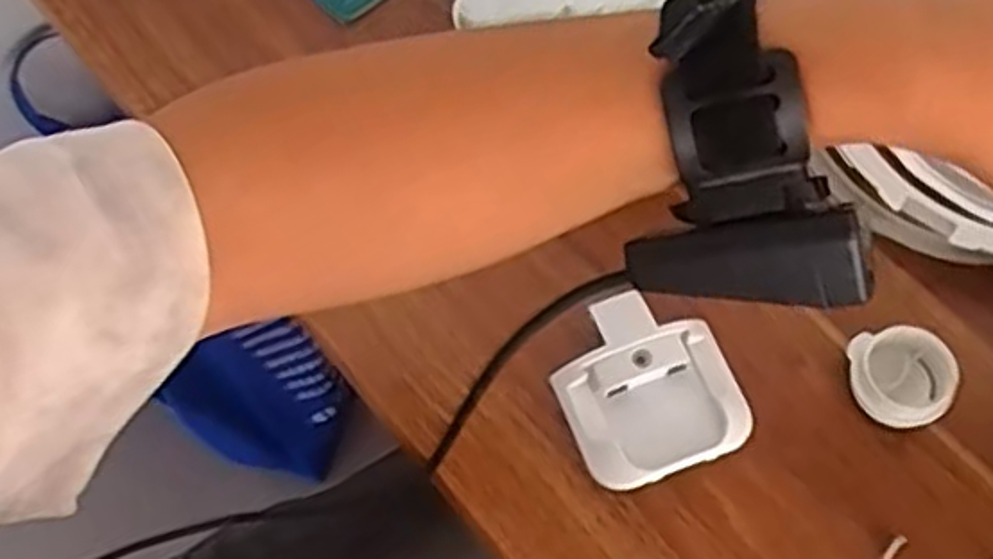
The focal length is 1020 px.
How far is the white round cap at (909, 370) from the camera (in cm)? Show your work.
Edge pixels: (848, 376), (960, 376)
Actual size ≈ 4.7 cm
Size in pixels = 960 - 848 = 112 px
Depth = focal length · actual size / size in pixels = 1020 · 4.7 / 112 = 42.8 cm
